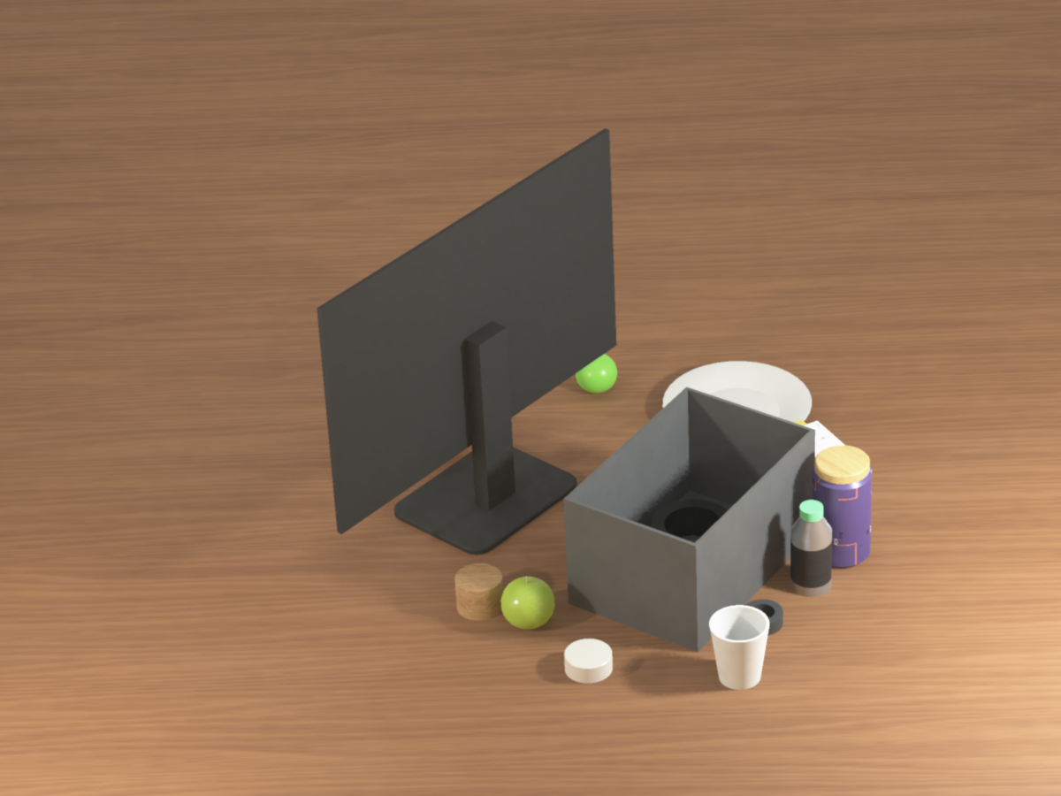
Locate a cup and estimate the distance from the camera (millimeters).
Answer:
(739, 645), 4239 millimeters

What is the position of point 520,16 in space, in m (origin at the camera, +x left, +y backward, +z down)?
(0.018, -5.834, -0.657)

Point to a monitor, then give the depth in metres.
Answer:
[470,355], 4.489 metres

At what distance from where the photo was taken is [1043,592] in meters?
4.43

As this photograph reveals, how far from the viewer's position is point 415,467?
449.7cm

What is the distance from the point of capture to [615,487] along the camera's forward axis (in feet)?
14.64

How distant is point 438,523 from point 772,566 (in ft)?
1.52

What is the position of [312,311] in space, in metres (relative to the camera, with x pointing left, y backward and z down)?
(0.327, -5.076, -0.129)

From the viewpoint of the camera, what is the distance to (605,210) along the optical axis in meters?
4.63

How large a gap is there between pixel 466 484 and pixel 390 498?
218 mm

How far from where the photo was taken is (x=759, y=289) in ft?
16.65

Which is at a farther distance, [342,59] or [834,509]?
[342,59]

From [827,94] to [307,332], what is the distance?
105.7cm

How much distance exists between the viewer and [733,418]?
4.54 metres

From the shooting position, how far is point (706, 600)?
4.34 meters

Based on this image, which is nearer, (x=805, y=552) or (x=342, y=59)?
(x=805, y=552)

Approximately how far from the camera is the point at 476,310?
4481 millimetres

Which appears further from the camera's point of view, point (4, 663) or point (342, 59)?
point (342, 59)

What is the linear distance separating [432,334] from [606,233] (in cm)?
35.6
